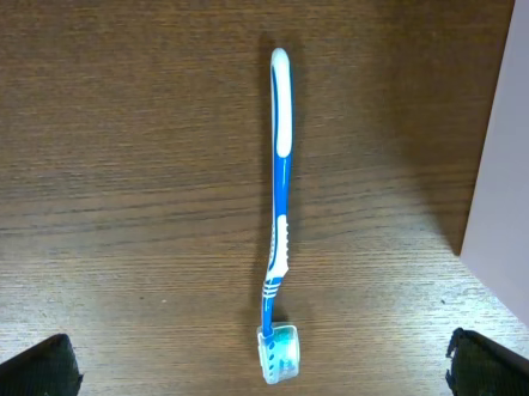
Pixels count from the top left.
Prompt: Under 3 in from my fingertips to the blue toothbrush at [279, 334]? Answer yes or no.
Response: no

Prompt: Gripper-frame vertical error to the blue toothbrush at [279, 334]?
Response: down by 3.7 in

